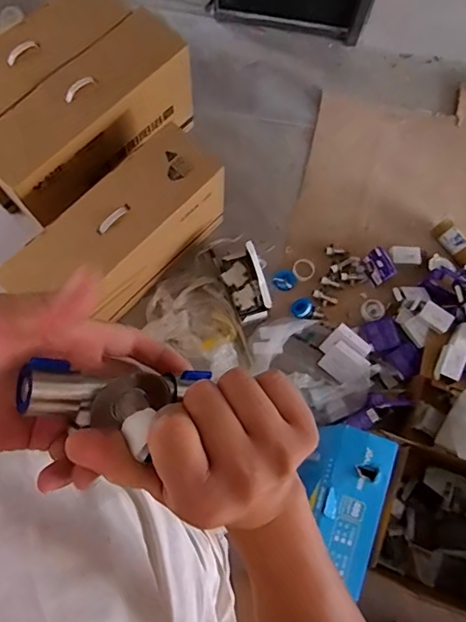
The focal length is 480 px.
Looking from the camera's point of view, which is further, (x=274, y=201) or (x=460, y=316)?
(x=274, y=201)

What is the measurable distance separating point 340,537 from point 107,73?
4.266 feet

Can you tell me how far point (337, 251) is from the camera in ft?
5.207

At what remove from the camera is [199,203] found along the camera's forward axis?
1.352 m

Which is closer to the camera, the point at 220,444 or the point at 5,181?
the point at 220,444

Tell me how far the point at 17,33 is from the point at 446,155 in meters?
1.442

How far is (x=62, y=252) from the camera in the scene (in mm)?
1219

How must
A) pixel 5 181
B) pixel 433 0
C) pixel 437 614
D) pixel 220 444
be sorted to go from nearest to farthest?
pixel 220 444
pixel 5 181
pixel 437 614
pixel 433 0

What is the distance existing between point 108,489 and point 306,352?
1131mm

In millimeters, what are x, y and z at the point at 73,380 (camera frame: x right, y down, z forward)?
(-92, 40, 273)

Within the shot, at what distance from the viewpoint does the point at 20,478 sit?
1.181ft

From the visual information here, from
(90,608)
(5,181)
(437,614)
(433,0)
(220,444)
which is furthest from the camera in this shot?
(433,0)

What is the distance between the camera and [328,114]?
1.744 metres

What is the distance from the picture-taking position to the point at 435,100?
5.709ft

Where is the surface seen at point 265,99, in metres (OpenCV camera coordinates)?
(0.121, -0.785, 1.767)

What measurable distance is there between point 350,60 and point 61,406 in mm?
1870

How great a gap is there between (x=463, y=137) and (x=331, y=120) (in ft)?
1.583

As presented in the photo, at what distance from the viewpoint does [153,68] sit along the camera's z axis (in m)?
1.327

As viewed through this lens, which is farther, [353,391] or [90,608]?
[353,391]

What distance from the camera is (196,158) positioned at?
129.8 cm

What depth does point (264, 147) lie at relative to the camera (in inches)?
67.80

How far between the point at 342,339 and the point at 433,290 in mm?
329

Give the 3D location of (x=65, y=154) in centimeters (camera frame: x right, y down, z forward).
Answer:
(-45.0, -42.0, 128.1)
